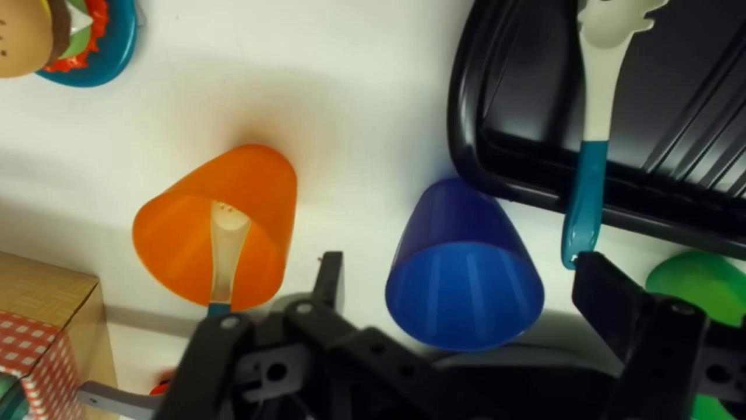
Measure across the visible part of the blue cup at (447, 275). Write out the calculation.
True span: about 7.7 cm
Opposite edges: (388, 309), (519, 235)
Span in pixels = sqrt((519 - 388)^2 + (309 - 235)^2) = 150 px
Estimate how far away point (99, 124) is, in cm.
27.3
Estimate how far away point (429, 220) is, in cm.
22.2
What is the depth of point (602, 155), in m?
0.21
